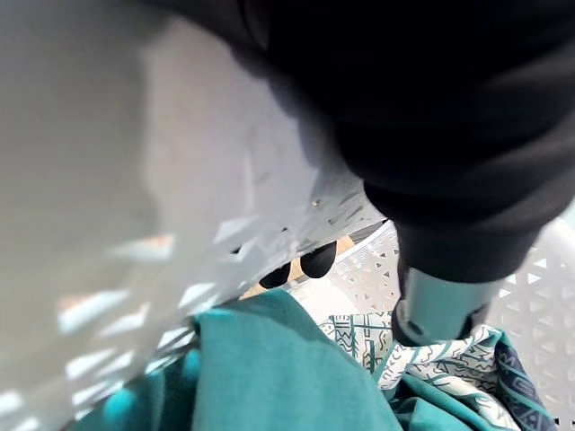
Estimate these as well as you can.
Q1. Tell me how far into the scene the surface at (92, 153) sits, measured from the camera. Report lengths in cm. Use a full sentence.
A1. Looking through the camera, the surface at (92, 153) is about 3.6 cm away.

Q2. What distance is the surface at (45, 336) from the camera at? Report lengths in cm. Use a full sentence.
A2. Looking through the camera, the surface at (45, 336) is about 4.0 cm away.

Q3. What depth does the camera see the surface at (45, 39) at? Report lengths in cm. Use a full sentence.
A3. Along the camera's viewing axis, the surface at (45, 39) is 3.3 cm out.

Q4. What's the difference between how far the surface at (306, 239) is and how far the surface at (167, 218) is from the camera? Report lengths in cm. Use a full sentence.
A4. The additional distance from the camera to the surface at (306, 239), beyond the surface at (167, 218), is 3.9 cm.

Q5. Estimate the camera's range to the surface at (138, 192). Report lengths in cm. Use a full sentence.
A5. Looking through the camera, the surface at (138, 192) is about 4.1 cm away.

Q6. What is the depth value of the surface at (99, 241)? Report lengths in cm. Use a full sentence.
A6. The distance from the camera to the surface at (99, 241) is 3.8 cm.

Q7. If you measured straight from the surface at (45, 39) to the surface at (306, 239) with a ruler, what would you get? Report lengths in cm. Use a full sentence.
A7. From the surface at (45, 39) to the surface at (306, 239) it is 6.6 cm.

